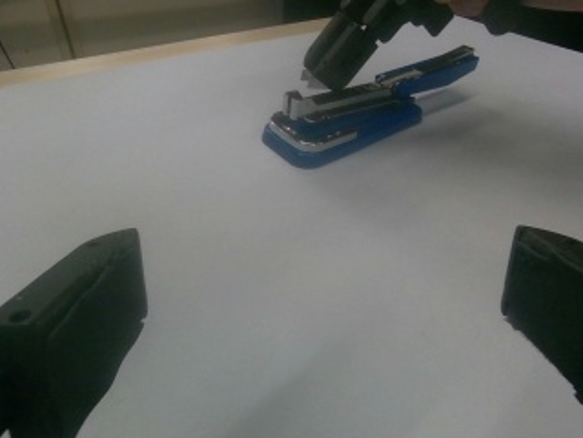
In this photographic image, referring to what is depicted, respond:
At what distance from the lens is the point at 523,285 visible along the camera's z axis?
0.09 metres

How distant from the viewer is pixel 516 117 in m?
0.35

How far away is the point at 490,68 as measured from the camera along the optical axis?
1.440ft

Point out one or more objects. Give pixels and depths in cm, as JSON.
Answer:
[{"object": "stapler", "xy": [352, 114], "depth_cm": 28.9}]

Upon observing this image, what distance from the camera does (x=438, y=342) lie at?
17.4 centimetres

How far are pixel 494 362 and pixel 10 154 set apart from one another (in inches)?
12.11

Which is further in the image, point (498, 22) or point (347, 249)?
point (498, 22)

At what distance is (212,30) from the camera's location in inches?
63.97

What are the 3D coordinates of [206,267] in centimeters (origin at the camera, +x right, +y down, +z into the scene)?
(-4.2, 2.4, 19.6)

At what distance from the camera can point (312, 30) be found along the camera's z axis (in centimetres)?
56.6

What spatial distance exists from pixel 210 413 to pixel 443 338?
0.341 feet

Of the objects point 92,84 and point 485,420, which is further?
point 92,84

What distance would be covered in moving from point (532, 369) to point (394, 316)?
6.0 cm

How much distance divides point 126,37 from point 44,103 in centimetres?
131.1

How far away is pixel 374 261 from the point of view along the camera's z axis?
8.16 inches

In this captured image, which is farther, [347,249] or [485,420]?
[347,249]

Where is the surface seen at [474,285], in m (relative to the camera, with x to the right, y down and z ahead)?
(0.092, 0.033, 0.200)

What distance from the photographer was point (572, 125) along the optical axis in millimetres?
345
